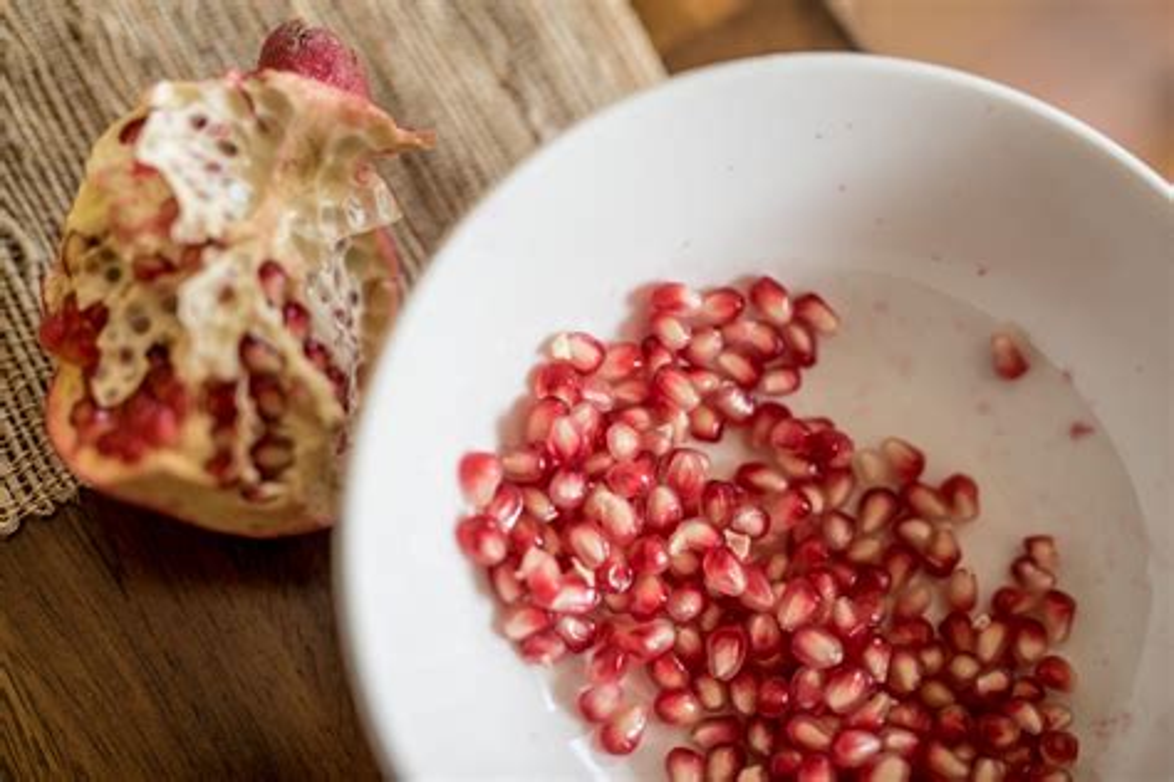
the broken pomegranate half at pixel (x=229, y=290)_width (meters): 0.07
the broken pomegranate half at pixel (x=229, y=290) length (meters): 0.10
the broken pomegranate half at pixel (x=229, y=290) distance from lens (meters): 0.50
